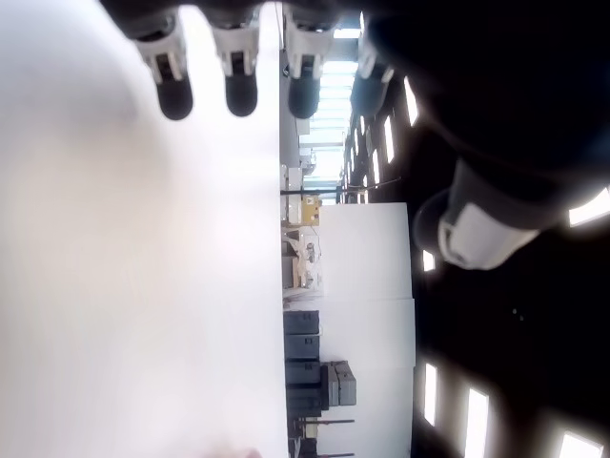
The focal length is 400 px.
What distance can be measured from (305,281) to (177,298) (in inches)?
163.56

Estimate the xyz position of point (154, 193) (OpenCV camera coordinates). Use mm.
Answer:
(-53, -15, 134)

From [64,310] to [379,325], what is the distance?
14.805ft

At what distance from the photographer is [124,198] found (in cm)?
11.1

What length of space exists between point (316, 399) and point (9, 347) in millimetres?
4152

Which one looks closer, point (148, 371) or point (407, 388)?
point (148, 371)

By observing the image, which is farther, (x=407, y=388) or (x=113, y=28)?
(x=407, y=388)

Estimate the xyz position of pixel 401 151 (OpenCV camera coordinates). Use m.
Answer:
(1.128, -0.982, 4.419)

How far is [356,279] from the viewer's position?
4432mm

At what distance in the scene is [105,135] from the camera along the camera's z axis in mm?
98

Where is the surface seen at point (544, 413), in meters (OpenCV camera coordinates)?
(1.662, 1.219, 2.087)

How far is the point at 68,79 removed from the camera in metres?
0.077

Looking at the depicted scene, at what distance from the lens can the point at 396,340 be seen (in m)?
4.351

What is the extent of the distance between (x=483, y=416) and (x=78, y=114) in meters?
3.634

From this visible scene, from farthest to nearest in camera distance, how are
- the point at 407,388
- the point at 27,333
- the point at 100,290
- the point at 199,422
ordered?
the point at 407,388 > the point at 199,422 > the point at 100,290 > the point at 27,333

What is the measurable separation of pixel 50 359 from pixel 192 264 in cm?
10.6

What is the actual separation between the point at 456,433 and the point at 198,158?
406.3 cm

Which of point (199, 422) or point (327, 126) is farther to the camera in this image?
point (327, 126)

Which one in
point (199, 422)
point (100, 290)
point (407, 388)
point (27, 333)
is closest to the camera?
point (27, 333)

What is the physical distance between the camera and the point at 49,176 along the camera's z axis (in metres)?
0.073

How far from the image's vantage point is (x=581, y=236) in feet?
6.356

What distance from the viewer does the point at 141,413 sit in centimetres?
11.1

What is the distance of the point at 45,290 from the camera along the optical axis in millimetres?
71
